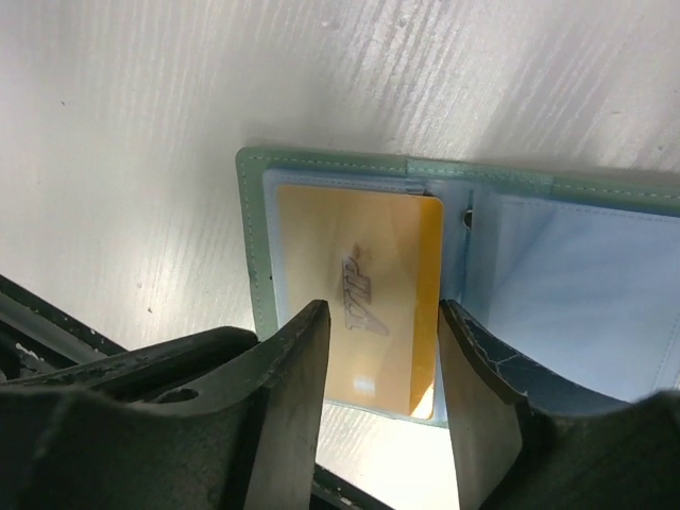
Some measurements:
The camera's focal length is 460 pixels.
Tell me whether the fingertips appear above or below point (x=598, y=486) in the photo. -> above
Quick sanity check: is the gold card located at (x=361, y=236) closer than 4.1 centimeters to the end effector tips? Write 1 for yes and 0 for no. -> 1
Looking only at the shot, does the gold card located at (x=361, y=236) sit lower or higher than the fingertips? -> higher
